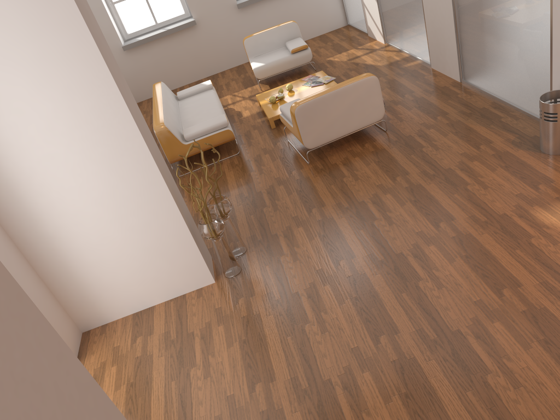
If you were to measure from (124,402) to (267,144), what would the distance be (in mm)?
3400

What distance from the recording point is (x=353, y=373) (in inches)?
110

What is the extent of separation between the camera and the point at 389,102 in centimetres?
565

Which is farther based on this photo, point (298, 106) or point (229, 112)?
point (229, 112)

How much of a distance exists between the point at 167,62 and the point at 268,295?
6.36 meters

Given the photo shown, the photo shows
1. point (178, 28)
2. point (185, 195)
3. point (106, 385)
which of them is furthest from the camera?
point (178, 28)

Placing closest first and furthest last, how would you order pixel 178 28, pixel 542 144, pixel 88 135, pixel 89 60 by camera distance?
pixel 89 60 → pixel 88 135 → pixel 542 144 → pixel 178 28

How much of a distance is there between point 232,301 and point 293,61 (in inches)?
183

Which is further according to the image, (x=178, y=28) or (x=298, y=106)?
(x=178, y=28)

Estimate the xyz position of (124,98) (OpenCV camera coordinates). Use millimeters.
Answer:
(-980, -704, 3066)

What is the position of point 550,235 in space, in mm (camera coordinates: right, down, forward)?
(1786, 171, 3197)

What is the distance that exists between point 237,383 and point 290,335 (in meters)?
0.45

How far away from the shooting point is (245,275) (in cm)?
381

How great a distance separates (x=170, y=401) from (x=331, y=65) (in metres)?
5.71

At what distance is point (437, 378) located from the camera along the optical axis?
260 centimetres

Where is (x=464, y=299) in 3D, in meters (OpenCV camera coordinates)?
(1.13, 0.55, 2.98)

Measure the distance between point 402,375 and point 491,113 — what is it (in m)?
3.11

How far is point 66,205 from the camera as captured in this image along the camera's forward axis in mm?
3290

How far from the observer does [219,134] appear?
5.55m

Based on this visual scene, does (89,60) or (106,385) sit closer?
(89,60)

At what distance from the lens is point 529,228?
130 inches

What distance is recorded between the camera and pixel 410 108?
537 centimetres

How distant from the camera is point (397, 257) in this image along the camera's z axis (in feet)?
11.4
